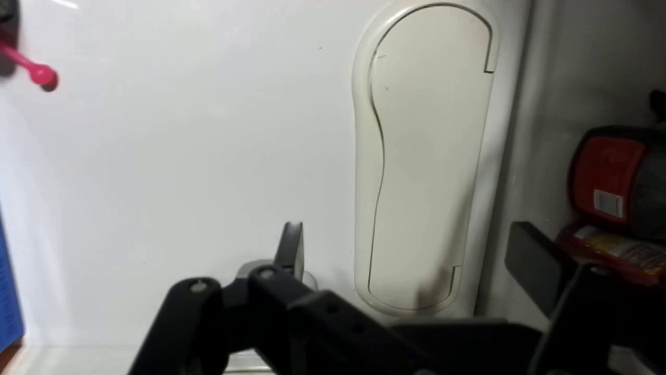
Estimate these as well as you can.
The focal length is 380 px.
The camera's distance to the spot at (433, 62) comes out to 34.2 cm.
The camera's distance to the spot at (571, 194) comes out to 37.9 cm.
The camera's distance to the spot at (630, 65) comes out to 35.5 cm.
The camera's distance to the spot at (482, 308) comes out to 43.7 cm.
The camera's distance to the spot at (355, 133) comes out to 36.6 cm.
The camera's distance to the spot at (322, 156) comes out to 37.0 cm.
Going straight from the spot at (630, 65) to the spot at (571, 194) covers 12.9 cm.
The actual distance between the spot at (433, 62) and the spot at (368, 269) is close to 21.5 cm.
